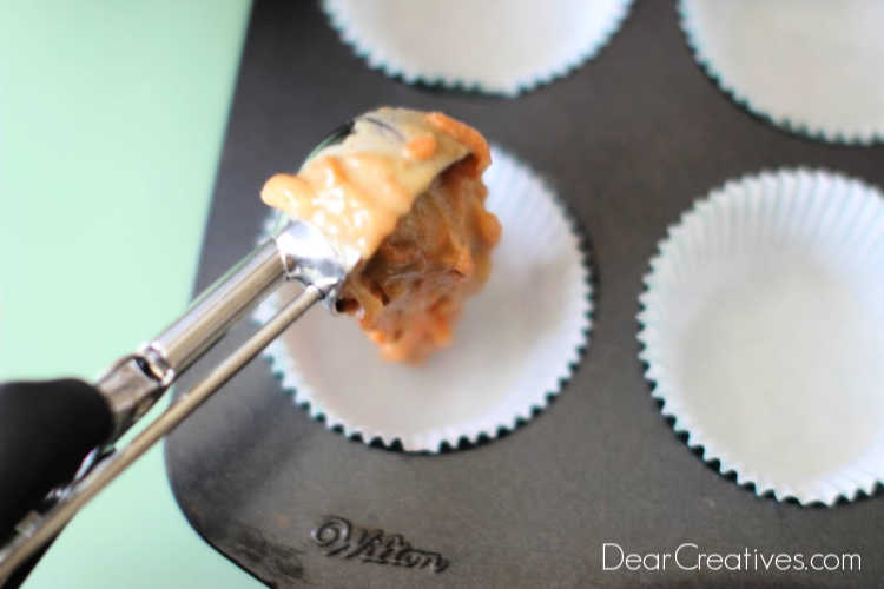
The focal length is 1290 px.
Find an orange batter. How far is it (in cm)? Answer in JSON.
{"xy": [401, 222], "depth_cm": 23.2}
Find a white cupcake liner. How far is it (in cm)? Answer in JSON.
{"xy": [483, 345], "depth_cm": 28.3}
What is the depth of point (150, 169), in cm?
29.4
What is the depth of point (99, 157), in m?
0.294
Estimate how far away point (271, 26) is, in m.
0.296
